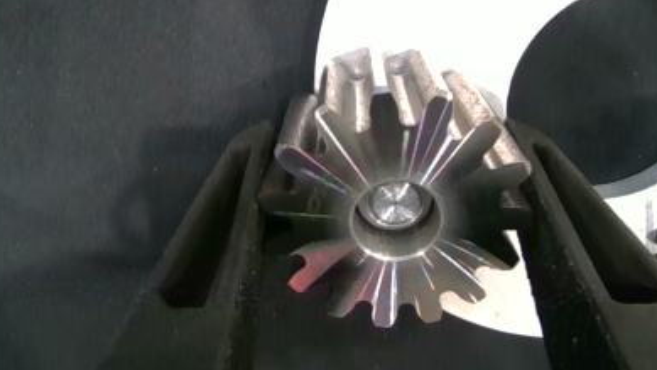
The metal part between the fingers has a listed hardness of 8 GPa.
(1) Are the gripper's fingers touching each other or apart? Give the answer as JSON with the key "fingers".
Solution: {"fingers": "apart"}
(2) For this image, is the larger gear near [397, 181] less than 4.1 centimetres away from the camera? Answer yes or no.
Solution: no
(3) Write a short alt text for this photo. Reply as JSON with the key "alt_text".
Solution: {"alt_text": "A shiny metal gear between two black gripper fingers above a dark surface"}
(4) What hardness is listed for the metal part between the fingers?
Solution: Its listed hardness is 8 GPa.
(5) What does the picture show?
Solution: A shiny toothed metal part with a round hole in its centre sits between two black gripper fingers, with a dark surface and a bright white shape behind it.
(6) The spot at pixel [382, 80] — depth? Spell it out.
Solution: eleven centimetres
